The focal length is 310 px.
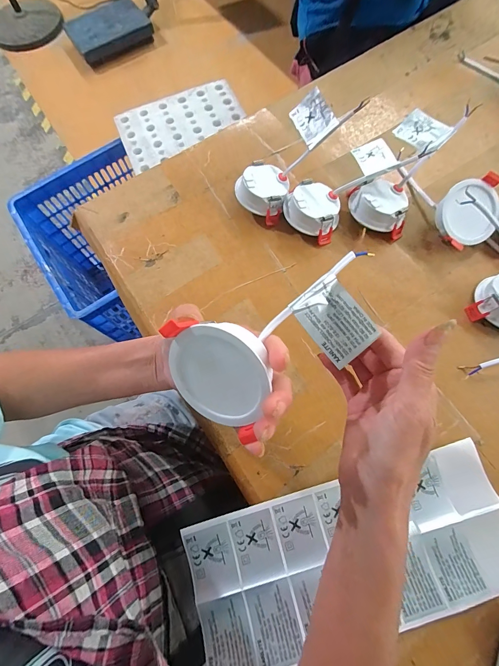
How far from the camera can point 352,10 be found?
70.8cm

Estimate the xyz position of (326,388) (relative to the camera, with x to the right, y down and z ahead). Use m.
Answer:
(0.083, 0.059, 0.335)

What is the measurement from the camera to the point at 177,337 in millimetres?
198

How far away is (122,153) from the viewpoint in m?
1.00

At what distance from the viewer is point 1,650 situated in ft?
0.50

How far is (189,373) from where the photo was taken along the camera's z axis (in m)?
0.21

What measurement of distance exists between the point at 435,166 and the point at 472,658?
1.744 feet

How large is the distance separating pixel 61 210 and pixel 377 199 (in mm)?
1056

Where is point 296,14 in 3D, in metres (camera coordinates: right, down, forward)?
(0.125, -0.838, 0.823)

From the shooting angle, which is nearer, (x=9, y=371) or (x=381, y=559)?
(x=381, y=559)

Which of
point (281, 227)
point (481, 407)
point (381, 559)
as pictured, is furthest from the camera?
point (281, 227)

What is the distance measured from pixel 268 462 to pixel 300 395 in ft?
0.24

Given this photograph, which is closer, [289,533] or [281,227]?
[289,533]

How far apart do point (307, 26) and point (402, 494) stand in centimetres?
104.7

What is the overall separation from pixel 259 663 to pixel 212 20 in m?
2.75

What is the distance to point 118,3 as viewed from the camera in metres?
1.77

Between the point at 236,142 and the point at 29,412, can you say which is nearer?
the point at 29,412

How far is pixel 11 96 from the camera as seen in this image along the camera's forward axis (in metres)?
1.79

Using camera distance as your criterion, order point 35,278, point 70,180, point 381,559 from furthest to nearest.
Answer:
point 35,278 → point 70,180 → point 381,559

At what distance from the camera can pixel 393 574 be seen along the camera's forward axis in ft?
0.58

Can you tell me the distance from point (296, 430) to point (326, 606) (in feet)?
0.47

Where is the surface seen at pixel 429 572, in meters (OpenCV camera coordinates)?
(0.163, 0.216, 0.282)

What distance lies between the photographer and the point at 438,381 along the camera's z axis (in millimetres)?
338
